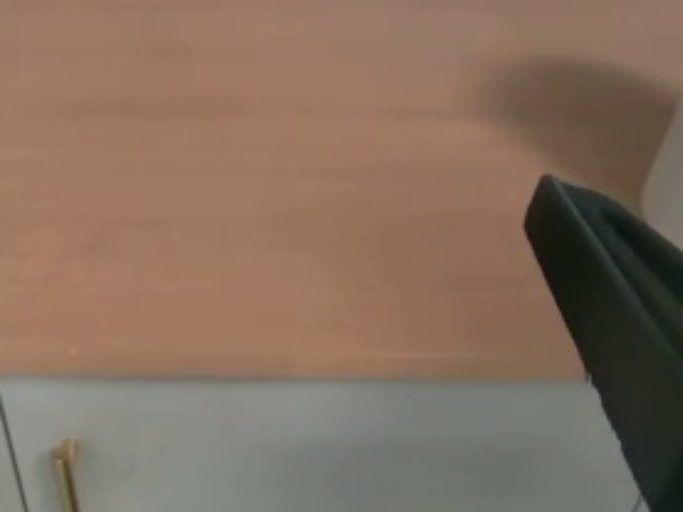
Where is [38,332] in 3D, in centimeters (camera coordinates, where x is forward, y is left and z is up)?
(41.8, 16.5, -4.2)

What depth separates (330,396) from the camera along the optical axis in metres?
0.448

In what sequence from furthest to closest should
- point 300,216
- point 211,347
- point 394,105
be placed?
point 394,105 > point 300,216 > point 211,347

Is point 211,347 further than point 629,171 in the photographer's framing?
No

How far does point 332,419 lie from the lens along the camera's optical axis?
18.30 inches

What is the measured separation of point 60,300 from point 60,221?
0.074 metres

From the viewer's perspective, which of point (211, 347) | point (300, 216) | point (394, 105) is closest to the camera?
point (211, 347)

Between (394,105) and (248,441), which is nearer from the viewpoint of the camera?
(248,441)

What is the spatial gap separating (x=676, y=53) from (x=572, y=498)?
16.01 inches

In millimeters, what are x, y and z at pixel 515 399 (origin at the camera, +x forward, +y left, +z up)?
(474, -92, -79)

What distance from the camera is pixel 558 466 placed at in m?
0.529

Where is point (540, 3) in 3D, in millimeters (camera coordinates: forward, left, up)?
(825, -185, 244)

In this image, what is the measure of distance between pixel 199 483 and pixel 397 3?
51.1 cm

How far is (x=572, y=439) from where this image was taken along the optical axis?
0.509 meters

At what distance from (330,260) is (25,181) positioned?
0.707ft

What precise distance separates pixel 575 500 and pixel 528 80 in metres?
0.328

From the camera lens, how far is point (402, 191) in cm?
55.5

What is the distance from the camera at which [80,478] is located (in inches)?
19.09

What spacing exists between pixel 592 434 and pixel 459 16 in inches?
17.16

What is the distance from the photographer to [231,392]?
433mm

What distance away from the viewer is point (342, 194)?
0.546 metres

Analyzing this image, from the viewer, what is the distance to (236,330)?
0.438 metres

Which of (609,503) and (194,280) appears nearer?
(194,280)
